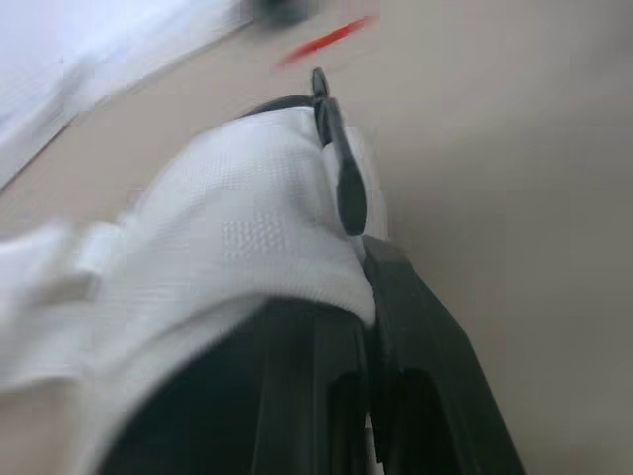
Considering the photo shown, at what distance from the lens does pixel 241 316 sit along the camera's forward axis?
0.225ft

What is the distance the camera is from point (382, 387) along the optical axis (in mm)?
62

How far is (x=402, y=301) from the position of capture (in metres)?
0.065

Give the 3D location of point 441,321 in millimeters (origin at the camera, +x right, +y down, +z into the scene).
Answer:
(20, 14, 65)

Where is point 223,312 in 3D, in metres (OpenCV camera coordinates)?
(-0.017, 0.014, 0.069)

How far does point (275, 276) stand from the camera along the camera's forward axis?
70mm

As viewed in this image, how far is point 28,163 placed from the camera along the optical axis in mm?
437

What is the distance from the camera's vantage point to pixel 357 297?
66 mm

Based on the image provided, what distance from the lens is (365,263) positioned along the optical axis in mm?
72

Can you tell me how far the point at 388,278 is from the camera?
0.225 ft

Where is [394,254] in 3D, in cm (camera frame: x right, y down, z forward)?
(1.4, 0.4, 7.5)

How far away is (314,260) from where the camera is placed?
7.2cm
